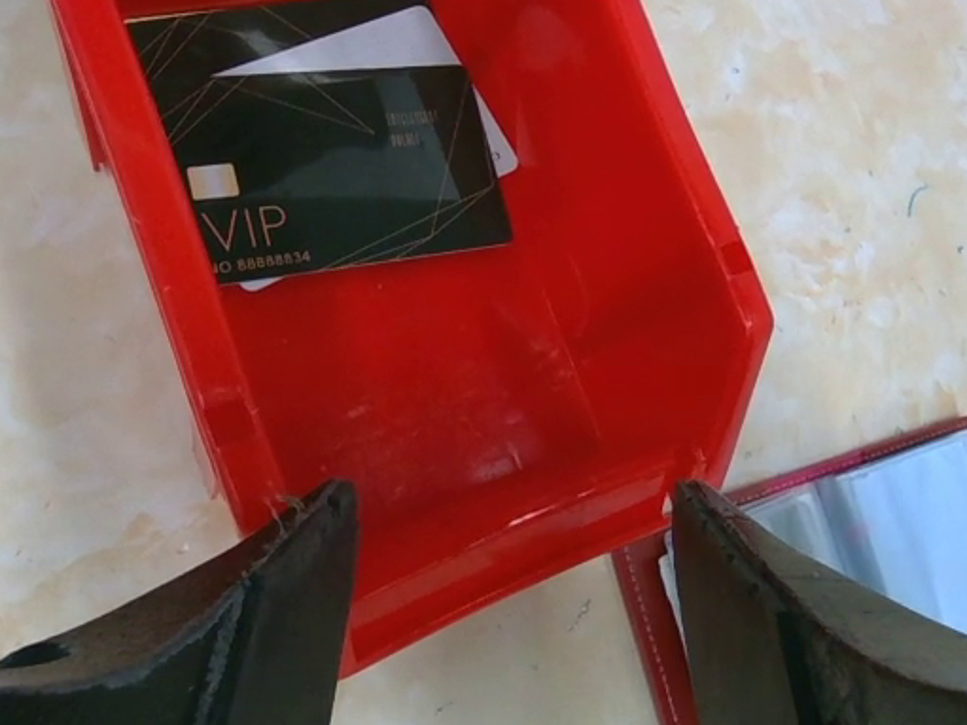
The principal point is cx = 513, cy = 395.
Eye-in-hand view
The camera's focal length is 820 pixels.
Prompt: Please provide the x, y, z coordinates, in centimeters, of the black VIP card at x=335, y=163 in a frame centered at the closed fingertips of the gripper and aligned with the camera (x right, y down, z forward).
Response: (-4.6, -7.9, 6.1)

